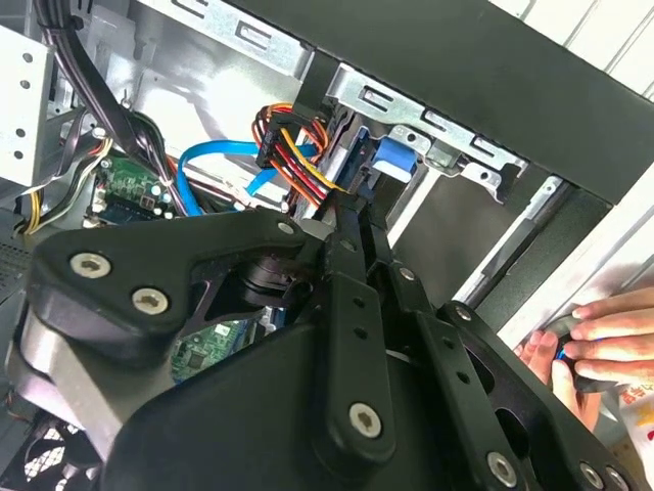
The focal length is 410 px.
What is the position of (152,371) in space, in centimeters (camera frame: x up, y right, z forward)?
(-2.2, -2.9, 6.8)

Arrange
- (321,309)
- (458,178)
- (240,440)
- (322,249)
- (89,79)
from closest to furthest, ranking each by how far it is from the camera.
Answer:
(240,440) < (321,309) < (322,249) < (89,79) < (458,178)

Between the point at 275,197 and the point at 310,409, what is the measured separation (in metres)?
0.285

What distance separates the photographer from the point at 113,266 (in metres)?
0.071

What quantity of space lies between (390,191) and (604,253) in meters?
0.303

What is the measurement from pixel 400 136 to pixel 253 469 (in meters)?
0.134

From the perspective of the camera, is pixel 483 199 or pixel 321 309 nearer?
pixel 321 309

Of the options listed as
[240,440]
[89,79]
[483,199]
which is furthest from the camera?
[483,199]

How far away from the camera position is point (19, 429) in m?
0.341

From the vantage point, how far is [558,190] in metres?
0.160

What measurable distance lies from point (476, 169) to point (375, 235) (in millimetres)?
59

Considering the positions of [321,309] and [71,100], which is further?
[71,100]

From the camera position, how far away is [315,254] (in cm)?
11.7

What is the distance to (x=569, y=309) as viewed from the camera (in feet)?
1.332

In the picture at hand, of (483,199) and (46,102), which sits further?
(483,199)

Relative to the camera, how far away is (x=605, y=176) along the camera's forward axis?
0.152 metres

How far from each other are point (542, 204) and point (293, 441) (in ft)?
0.480

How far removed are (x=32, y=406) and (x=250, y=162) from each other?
0.291m

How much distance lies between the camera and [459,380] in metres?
0.081

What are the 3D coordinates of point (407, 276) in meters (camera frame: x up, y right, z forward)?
(-0.010, 0.026, 0.126)

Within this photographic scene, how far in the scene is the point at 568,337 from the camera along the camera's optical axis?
0.399 meters

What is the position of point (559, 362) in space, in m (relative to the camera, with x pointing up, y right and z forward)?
(-0.113, 0.223, 0.382)

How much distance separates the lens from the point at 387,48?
5.26 inches
